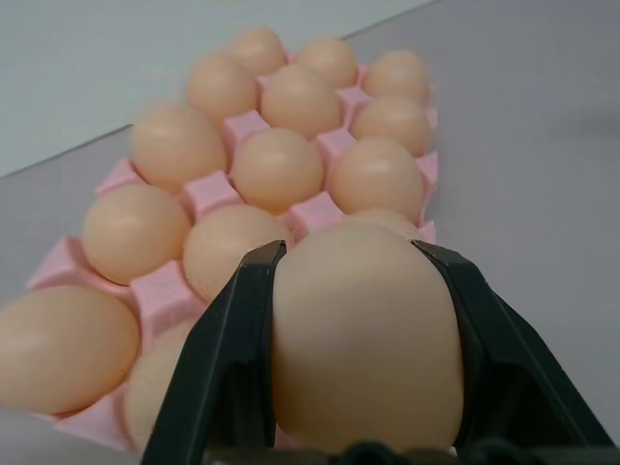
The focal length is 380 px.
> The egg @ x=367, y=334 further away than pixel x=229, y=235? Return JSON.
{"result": false}
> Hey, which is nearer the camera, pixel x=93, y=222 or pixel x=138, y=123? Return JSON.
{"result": "pixel x=93, y=222"}
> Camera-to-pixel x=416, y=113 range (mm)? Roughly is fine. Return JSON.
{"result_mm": 180}
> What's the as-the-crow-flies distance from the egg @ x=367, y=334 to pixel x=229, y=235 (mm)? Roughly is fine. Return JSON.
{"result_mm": 72}
